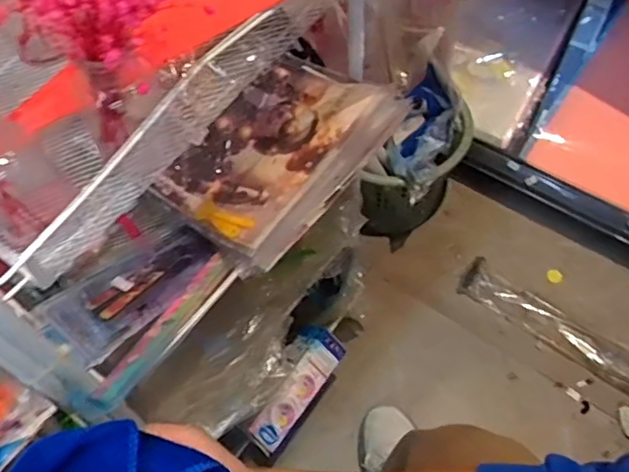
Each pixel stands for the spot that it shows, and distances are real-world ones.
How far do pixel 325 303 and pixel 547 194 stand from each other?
0.497m

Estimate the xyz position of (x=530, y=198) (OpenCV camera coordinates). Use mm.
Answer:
(430, -74, 1170)

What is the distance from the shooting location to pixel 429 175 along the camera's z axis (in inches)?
38.11

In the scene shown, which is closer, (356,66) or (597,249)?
(356,66)

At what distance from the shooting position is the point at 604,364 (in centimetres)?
93.9

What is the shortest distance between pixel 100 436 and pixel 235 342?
30.2cm

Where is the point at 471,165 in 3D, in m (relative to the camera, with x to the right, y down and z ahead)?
(0.334, -0.150, 1.252)

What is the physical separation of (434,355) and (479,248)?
0.333m

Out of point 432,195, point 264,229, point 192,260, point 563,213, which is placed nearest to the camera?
point 264,229

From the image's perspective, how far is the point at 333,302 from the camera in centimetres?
98.5

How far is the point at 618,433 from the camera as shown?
0.891 meters

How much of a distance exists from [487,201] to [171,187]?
0.818m

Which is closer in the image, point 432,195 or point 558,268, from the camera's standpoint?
point 558,268

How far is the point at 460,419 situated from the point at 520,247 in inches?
16.04

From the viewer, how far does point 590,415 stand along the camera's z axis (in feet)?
3.018

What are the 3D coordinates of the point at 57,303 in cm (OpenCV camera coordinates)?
(-25.1, 6.6, 57.4)

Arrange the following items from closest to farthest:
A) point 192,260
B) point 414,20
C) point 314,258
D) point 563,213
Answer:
point 192,260, point 314,258, point 414,20, point 563,213

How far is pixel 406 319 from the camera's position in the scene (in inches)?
43.46

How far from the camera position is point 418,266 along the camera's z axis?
116.6 centimetres

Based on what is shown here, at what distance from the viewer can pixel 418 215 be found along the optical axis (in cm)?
126.8

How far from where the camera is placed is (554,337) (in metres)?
1.009

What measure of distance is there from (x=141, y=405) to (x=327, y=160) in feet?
1.069

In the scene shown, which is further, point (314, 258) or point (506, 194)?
point (506, 194)
